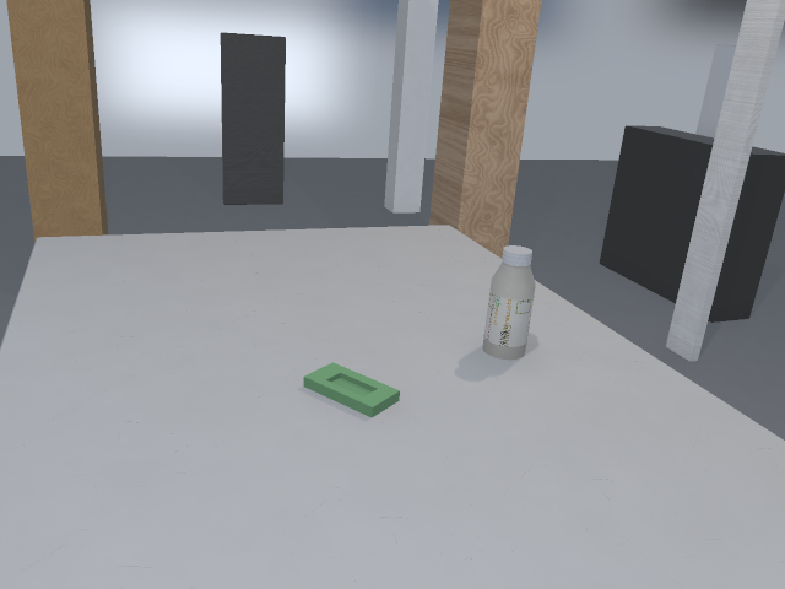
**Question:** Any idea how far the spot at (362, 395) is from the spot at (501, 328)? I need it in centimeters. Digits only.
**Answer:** 17.9

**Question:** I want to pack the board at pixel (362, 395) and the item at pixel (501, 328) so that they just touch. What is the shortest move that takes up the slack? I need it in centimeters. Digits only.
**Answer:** 14.7

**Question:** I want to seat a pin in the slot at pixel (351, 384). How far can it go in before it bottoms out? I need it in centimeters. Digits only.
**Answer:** 0.5

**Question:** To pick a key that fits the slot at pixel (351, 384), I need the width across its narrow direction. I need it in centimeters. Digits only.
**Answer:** 2.0

